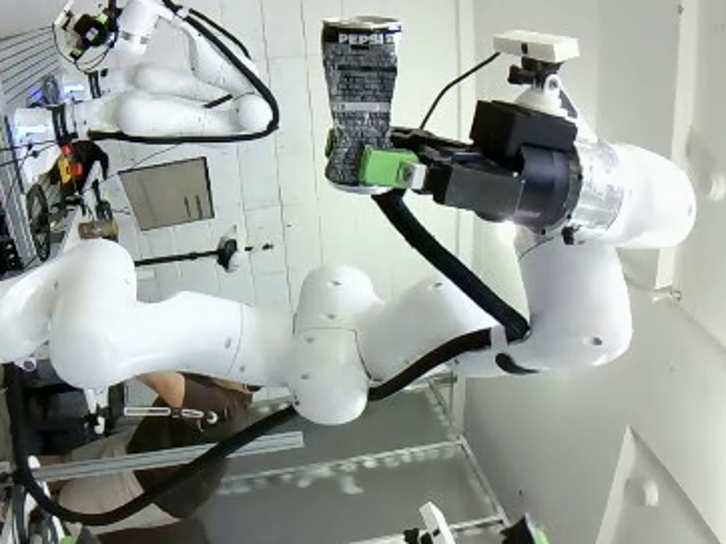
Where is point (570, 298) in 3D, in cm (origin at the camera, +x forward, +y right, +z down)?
(62.7, 18.4, 2.0)

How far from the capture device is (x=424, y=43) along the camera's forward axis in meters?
4.016

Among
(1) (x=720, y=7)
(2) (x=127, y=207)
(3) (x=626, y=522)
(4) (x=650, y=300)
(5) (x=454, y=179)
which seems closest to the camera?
(5) (x=454, y=179)

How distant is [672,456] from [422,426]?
2.003 meters

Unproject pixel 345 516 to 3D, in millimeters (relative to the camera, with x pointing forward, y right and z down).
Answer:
(3600, -69, 1253)

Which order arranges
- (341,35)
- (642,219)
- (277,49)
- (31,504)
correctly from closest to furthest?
(341,35), (642,219), (31,504), (277,49)

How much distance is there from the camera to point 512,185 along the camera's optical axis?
1.642ft

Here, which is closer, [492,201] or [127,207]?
[492,201]

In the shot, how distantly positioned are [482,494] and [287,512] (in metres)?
1.073

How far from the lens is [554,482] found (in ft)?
10.750

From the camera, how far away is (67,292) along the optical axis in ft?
2.859

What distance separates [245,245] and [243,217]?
168 millimetres

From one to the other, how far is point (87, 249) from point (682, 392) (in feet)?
6.934

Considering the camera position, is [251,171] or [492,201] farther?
[251,171]

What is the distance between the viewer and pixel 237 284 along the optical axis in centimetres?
420.3

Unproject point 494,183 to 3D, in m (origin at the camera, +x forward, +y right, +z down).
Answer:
(0.494, 0.091, -0.061)

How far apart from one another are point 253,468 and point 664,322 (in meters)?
2.353

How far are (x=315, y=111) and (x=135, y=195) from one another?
4.295ft

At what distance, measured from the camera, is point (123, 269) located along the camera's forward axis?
928 millimetres

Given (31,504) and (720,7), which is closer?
(31,504)

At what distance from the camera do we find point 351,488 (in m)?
3.789

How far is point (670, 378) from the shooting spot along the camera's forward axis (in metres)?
2.436

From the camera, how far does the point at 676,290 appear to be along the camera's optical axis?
2407mm
